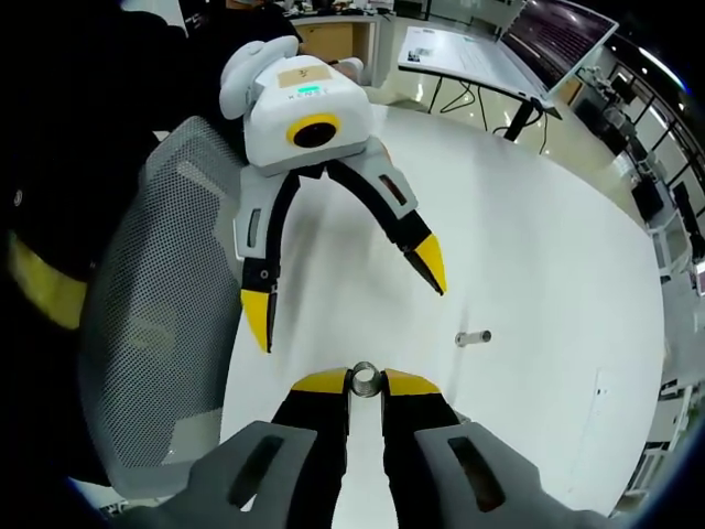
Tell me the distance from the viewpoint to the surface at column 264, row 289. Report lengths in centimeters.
14.7 cm.

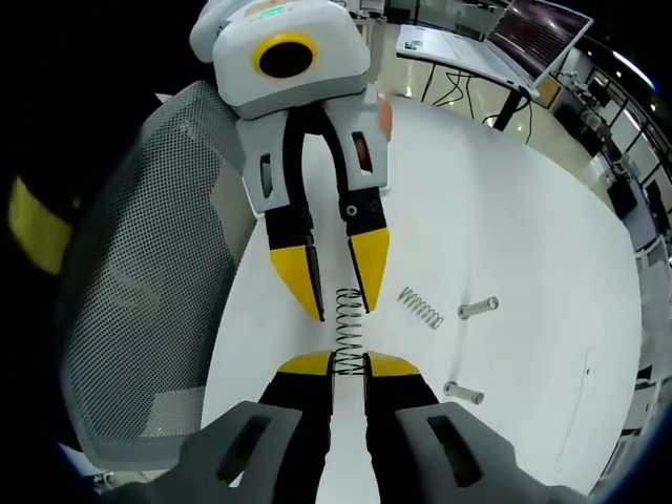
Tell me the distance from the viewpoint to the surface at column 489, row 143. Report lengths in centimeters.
32.8 cm.

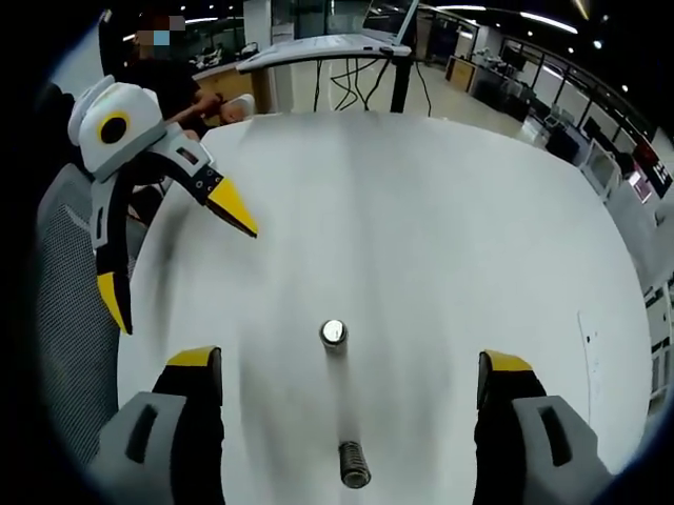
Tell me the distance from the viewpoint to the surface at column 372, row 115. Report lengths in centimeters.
37.0 cm.

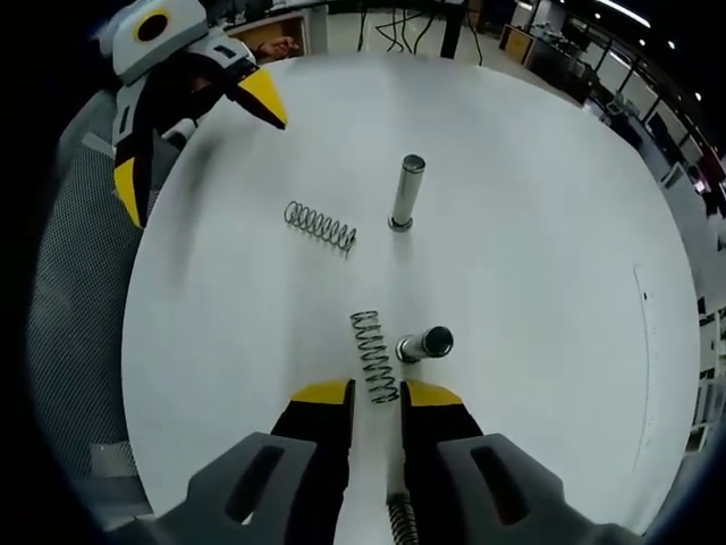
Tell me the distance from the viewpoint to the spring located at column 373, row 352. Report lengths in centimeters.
13.4 cm.

